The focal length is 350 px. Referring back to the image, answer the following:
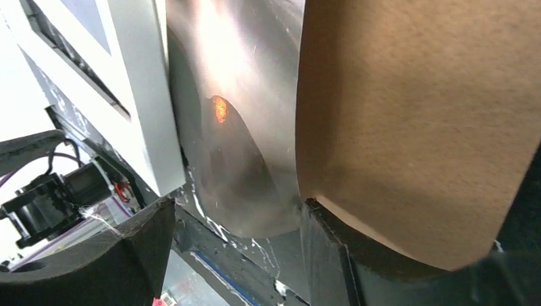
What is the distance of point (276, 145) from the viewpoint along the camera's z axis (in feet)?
0.488

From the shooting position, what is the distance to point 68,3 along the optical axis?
29.1cm

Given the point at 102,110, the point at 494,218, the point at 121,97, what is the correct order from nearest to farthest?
the point at 494,218, the point at 121,97, the point at 102,110

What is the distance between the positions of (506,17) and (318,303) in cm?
9.0

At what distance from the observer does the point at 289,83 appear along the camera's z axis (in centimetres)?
12.7

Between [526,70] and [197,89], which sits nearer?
[526,70]

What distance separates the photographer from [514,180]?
9.6 cm

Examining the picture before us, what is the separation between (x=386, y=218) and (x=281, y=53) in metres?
0.076

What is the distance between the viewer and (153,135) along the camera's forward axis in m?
0.230

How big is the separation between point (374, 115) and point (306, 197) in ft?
0.209

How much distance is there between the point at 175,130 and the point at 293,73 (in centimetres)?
14.1

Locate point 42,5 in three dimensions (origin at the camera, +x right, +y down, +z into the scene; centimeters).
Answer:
(-24.5, -15.9, 35.9)

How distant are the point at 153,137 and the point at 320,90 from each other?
14.2 cm

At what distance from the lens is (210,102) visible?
183mm

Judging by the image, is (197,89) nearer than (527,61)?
No

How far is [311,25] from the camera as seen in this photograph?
11.9cm

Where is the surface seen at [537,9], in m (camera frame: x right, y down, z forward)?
(0.056, -0.030, 0.076)

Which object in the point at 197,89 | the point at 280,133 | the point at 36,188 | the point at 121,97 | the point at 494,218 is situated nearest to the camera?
the point at 494,218

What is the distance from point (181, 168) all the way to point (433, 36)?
0.212m

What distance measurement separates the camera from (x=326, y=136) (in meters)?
0.139

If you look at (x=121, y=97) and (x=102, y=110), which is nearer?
(x=121, y=97)

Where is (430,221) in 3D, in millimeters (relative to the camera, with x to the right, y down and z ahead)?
(56, 24, 123)

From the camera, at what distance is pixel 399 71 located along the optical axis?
0.104 m
